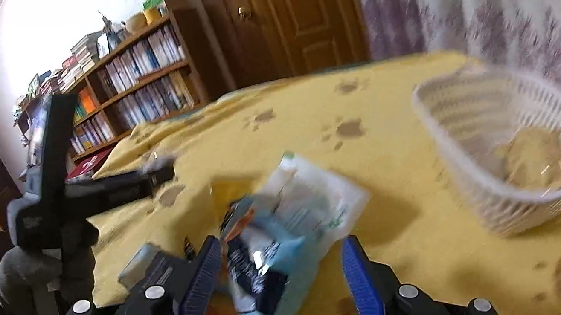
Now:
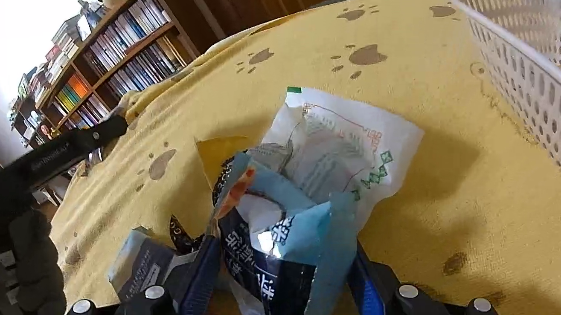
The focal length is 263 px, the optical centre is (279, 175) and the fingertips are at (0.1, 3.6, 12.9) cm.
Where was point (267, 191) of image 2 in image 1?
[264, 225]
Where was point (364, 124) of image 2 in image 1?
[331, 188]
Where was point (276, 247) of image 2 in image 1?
[265, 262]
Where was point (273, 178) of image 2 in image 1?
[268, 217]
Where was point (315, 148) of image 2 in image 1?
[297, 201]
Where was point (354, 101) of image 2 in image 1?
[326, 172]
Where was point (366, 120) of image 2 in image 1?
[333, 186]
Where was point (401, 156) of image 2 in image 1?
[352, 212]
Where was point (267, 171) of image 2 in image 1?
[264, 212]
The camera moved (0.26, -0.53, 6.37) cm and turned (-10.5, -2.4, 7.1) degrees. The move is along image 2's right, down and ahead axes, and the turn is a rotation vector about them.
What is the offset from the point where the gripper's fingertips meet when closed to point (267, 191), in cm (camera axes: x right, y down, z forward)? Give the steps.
Match in image 1: (264, 225)
Lens distortion: too large to triangulate
Depth: about 12.2 cm
Right of the camera = (x - centre x) * depth / focal length = (267 - 279) * 12.2 / 263 = -0.6 cm
Down from the camera = (y - centre y) * depth / focal length = (191 - 175) * 12.2 / 263 = 0.7 cm
From the fingertips = (right, down, depth) - fingertips = (-0.6, 0.7, 12.2) - (0.1, 3.6, 12.9) = (-0.7, -2.9, -0.7) cm
Would the fingertips close on that exact spot? no
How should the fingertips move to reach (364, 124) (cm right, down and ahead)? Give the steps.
Match in image 1: (331, 188)
Lens distortion: too large to triangulate
Depth: about 12.9 cm
Right of the camera: about 4.4 cm
Down from the camera: about -2.6 cm
From the fingertips = (right, down, depth) - fingertips = (4.4, -2.6, 12.9) - (0.1, 3.6, 12.9) = (4.3, -6.2, 0.0) cm
Would the fingertips close on that exact spot? no
